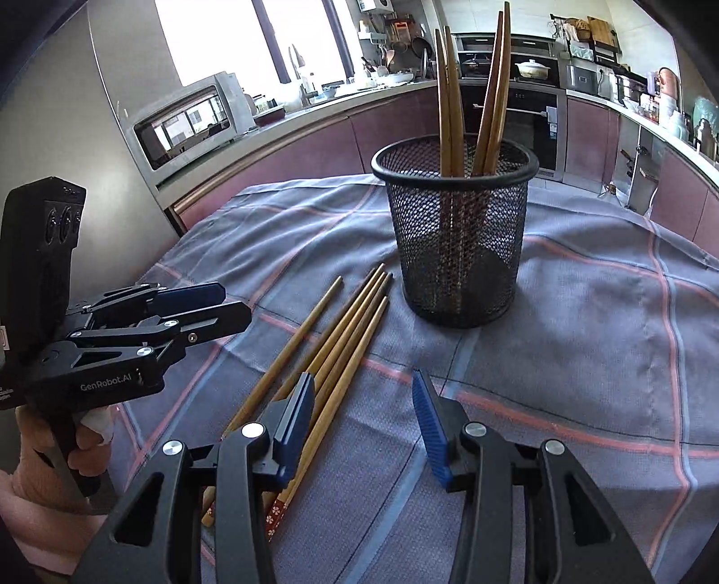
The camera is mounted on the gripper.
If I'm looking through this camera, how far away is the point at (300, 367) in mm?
approximately 169 millimetres
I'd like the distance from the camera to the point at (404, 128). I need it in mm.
approximately 1191 millimetres
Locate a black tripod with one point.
no black tripod in this image
